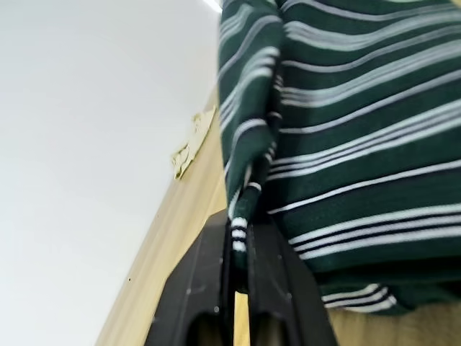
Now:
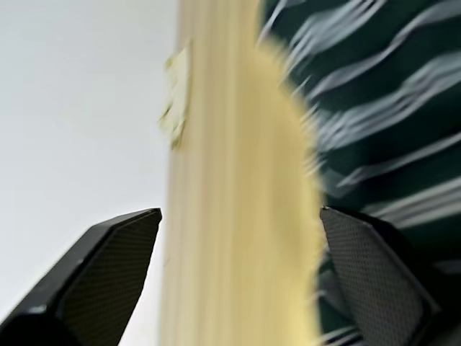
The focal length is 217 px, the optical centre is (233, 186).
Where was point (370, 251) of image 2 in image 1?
on the gripper
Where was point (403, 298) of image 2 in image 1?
on the gripper
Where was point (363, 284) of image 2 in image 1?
on the gripper
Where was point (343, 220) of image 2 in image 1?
on the gripper
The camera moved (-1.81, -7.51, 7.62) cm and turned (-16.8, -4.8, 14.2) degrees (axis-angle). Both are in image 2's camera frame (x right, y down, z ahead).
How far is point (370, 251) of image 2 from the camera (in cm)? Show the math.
Same point in image 1: it moves with the camera, so can't triangulate
Depth ≈ 6.5 cm
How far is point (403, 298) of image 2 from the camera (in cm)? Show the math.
Same point in image 1: it moves with the camera, so can't triangulate
Depth ≈ 5.2 cm
